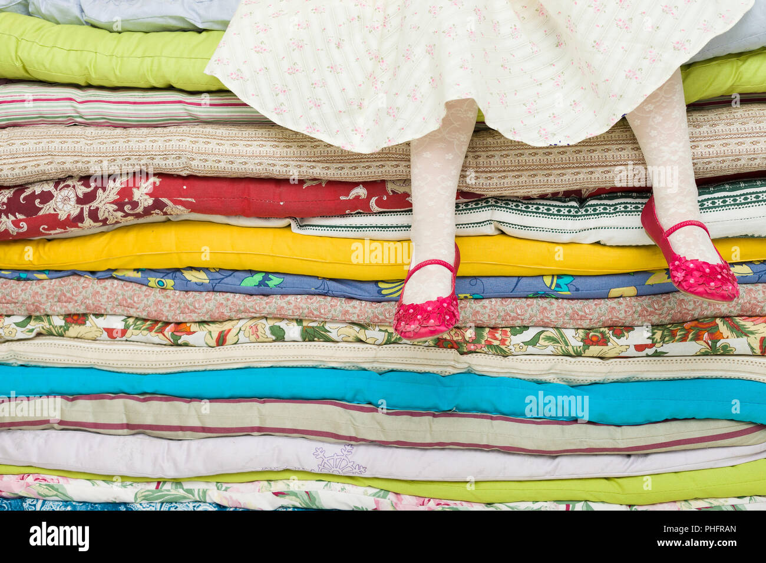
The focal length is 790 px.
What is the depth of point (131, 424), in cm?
106.7
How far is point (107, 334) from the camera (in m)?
1.090
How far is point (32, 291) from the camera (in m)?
1.087
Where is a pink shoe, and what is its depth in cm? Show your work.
Position in the image: (691, 269)
Opposite edges: (641, 212), (728, 301)
Size in pixels = √((728 - 641)² + (301 - 212)²) = 124 px
True size ≈ 13.5 cm
Distance = focal length × true size / size in pixels = 790 × 13.5 / 124 = 86.0 cm
